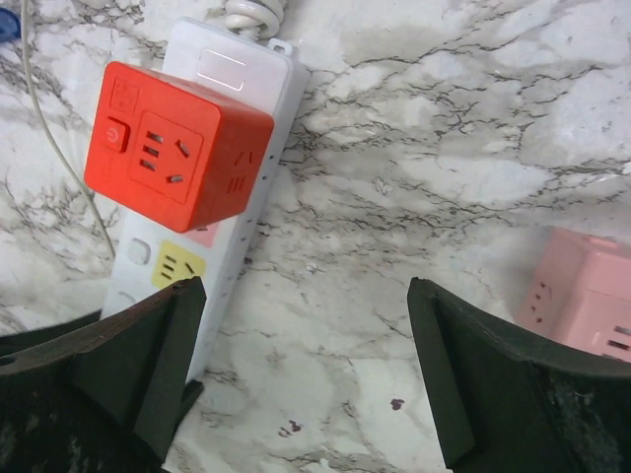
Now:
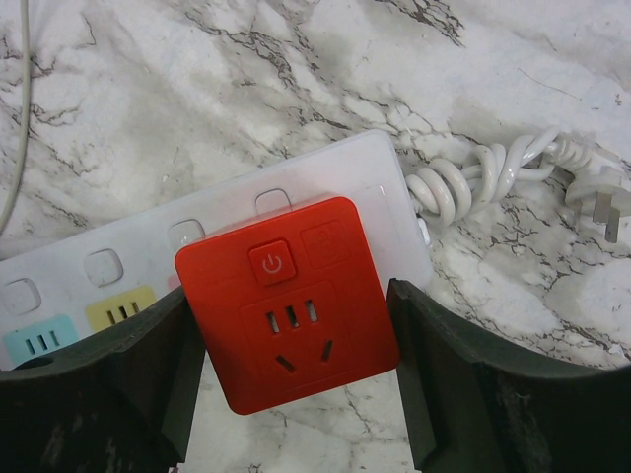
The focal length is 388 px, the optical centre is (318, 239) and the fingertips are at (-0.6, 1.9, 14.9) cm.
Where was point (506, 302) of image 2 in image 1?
[481, 180]
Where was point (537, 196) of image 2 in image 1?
[459, 70]
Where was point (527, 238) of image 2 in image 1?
[470, 113]
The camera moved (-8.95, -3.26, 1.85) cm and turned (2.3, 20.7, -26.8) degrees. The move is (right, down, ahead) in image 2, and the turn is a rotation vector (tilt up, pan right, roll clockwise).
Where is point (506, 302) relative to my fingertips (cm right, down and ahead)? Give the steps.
In image 1: (481, 180)
Lens distortion: small
Corrected for the turn = (481, 180) rotated by (-2.3, -20.7, 26.8) degrees = (341, 242)
Shift in x = 341 − 506 = -165 px
Pixels from centre = 341 − 318 = 23 px
Depth = (focal length × move right − pixels from centre × move ahead) ÷ shift = (388 × (-8.95) − 23 × 1.85) ÷ (-165) = (-3472.6 − 42.55) ÷ (-165) = -3515.15 ÷ (-165) = 21.3 cm
Right of the camera = (x − centre x) × depth ÷ focal length = (506 − 318) × 21.3 ÷ 388 = 10.3 cm
Down from the camera = (y − centre y) × depth ÷ focal length = (302 − 239) × 21.3 ÷ 388 = 3.5 cm
From the fingertips = (right, down, depth) − fingertips = (10.3, 3.5, 21.3) − (-0.6, 1.9, 14.9) = (10.9, 1.6, 6.4) cm
Between the fingers? no
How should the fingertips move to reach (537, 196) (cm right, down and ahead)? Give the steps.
In image 1: (459, 70)
Lens distortion: small
Corrected for the turn = (459, 70) rotated by (-2.3, -20.7, 26.8) degrees = (367, 144)
Shift in x = 367 − 537 = -170 px
Pixels from centre = 367 − 318 = 49 px
Depth = (focal length × move right − pixels from centre × move ahead) ÷ shift = (388 × (-8.95) − 49 × 1.85) ÷ (-170) = (-3472.6 − 90.65) ÷ (-170) = -3563.25 ÷ (-170) = 21.0 cm
Right of the camera ≈ 12.1 cm
Down from the camera ≈ -2.3 cm
From the fingertips = (right, down, depth) − fingertips = (12.1, -2.3, 21.0) − (-0.6, 1.9, 14.9) = (12.7, -4.2, 6.1) cm
Between the fingers? no
